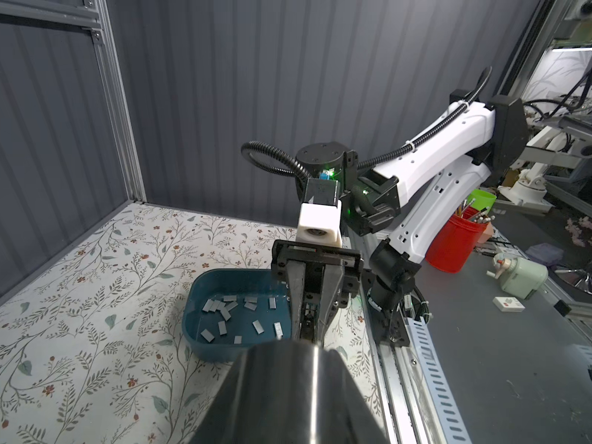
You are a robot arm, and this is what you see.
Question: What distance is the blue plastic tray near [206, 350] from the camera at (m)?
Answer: 0.388m

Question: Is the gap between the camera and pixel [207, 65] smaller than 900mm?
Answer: yes

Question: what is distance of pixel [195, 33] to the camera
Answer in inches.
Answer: 24.0in

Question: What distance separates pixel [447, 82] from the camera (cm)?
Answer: 64.2cm

